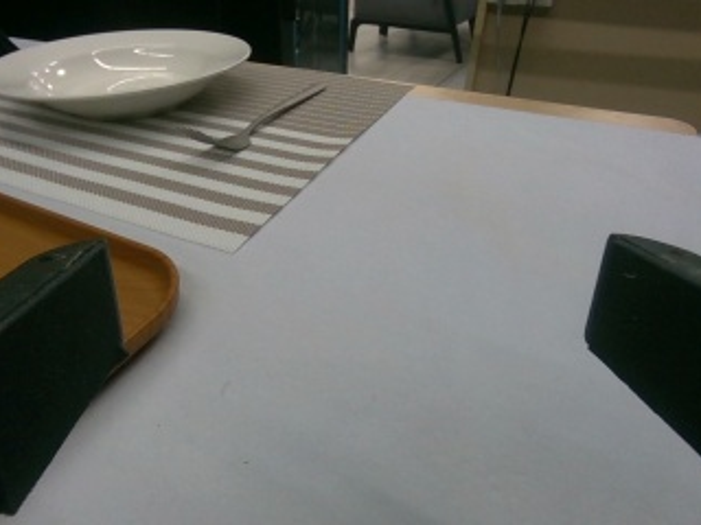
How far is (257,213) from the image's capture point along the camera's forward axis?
259mm

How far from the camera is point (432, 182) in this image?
0.292 m

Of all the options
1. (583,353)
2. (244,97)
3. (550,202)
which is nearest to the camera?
(583,353)

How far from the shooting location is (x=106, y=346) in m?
0.078

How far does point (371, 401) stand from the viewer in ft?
0.534

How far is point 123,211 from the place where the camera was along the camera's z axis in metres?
0.258

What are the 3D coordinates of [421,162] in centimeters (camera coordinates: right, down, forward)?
(4.6, -6.5, 31.4)

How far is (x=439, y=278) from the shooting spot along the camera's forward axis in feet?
0.711

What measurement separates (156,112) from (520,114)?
0.290 meters

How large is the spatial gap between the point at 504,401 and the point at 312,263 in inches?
4.08

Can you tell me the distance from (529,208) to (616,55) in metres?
1.309

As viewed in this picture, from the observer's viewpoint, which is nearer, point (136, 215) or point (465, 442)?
point (465, 442)

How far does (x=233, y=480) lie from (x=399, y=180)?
20.5 cm

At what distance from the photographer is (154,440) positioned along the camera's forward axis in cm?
14.7

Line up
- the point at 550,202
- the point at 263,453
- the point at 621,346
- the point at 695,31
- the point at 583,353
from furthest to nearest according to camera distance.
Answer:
the point at 695,31 > the point at 550,202 > the point at 583,353 > the point at 263,453 > the point at 621,346

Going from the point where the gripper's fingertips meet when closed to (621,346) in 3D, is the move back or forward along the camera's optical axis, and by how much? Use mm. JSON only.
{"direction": "back", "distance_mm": 25}

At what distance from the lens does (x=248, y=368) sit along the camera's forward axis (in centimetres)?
17.3

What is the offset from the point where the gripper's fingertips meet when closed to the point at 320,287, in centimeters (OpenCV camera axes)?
(-1.5, 0.5, 9.7)

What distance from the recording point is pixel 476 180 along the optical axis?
11.67 inches

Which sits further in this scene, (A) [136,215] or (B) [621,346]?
(A) [136,215]

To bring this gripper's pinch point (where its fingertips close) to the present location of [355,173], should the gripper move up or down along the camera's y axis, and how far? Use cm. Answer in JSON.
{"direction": "up", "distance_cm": 6.2}

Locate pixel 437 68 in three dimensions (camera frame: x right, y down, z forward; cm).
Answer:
(55.3, -125.3, 311.0)

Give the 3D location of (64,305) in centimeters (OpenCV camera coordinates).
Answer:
(-4.2, 0.6, 6.7)

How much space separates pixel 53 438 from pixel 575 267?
219 mm

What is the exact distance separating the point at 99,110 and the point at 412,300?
28.1cm

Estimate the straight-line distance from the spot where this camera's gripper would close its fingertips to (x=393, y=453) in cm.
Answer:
6.4

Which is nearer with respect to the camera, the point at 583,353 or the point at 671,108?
the point at 583,353
